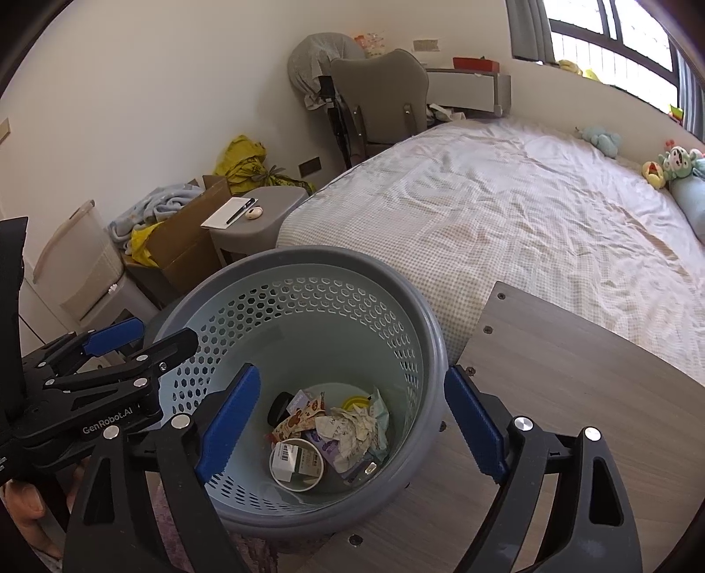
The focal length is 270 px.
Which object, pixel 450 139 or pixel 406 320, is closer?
pixel 406 320

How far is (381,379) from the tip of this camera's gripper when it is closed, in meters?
0.231

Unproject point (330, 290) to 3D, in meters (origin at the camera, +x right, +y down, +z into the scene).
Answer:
(-0.025, -0.005, 0.300)

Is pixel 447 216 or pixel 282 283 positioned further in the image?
pixel 447 216

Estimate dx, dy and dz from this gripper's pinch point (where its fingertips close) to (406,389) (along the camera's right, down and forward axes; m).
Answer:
(0.052, 0.059, 0.129)

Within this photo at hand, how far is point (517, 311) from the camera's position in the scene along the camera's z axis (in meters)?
0.211

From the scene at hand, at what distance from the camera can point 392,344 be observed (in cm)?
27.6

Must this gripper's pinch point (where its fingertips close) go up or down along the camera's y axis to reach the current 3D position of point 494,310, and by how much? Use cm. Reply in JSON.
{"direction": "up", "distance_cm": 2.3}

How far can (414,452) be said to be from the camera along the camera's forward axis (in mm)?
133

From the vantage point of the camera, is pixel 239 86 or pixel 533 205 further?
pixel 239 86

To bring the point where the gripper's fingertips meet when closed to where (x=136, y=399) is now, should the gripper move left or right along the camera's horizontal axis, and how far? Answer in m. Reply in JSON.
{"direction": "left", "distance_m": 0.095}

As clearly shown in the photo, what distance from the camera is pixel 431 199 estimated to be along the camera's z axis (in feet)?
1.762

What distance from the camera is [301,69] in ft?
3.350

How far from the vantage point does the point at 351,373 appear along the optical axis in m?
0.405

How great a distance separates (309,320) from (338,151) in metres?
1.610

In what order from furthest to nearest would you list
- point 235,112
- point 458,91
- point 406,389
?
point 235,112 > point 458,91 > point 406,389

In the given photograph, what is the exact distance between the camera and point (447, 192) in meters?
0.547

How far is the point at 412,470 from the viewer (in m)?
0.130

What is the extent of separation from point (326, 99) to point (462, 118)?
69.0 cm

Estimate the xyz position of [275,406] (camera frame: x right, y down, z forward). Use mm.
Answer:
(-122, 175, 389)

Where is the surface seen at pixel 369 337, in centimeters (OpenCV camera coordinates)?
(1.9, 5.0, 31.3)

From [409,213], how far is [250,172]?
92.0 cm

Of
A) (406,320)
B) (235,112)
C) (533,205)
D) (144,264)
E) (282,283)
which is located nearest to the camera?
(406,320)

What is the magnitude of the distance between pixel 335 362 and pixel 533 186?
63.5 centimetres

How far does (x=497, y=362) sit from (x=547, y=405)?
0.056m

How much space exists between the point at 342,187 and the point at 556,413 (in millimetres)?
625

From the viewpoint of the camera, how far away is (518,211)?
473 millimetres
